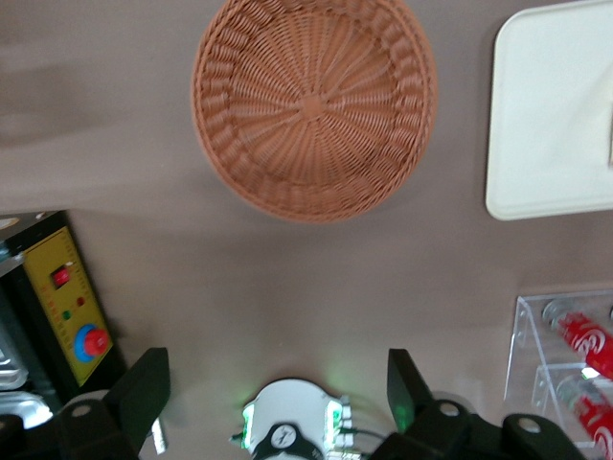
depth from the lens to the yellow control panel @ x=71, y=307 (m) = 0.556
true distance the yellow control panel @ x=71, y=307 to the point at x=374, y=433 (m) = 0.592
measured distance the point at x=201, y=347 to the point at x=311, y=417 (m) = 0.229
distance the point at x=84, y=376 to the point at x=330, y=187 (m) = 0.476
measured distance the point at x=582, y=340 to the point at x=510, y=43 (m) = 0.411
